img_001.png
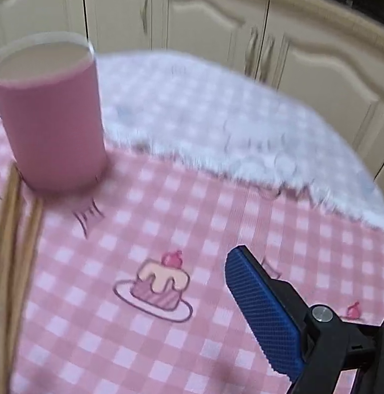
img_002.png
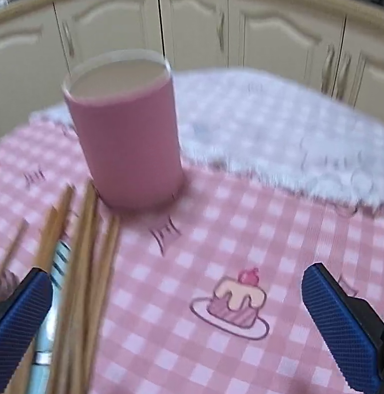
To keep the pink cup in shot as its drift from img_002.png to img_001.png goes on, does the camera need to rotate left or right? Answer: left
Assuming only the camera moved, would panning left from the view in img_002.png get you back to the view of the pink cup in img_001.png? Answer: no
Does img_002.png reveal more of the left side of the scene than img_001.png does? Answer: yes
